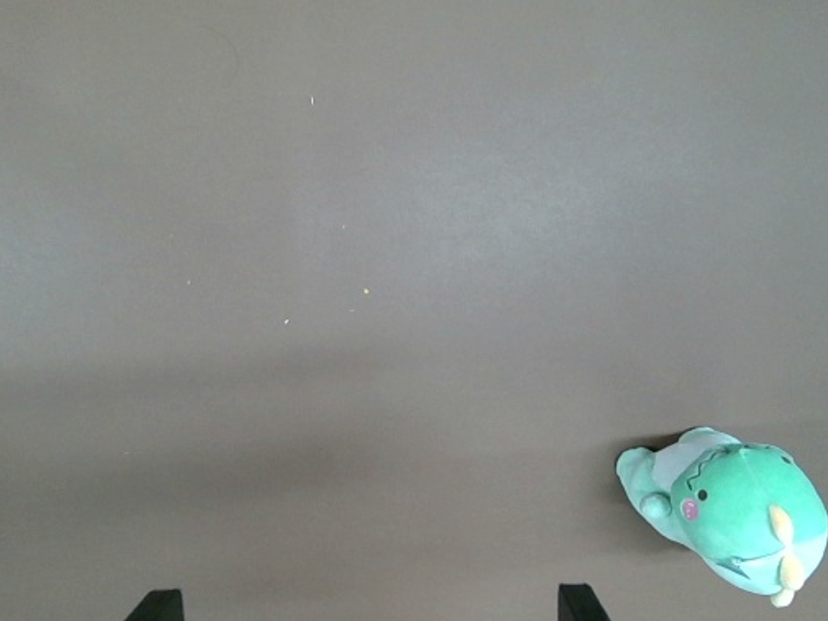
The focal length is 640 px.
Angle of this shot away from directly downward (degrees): 4
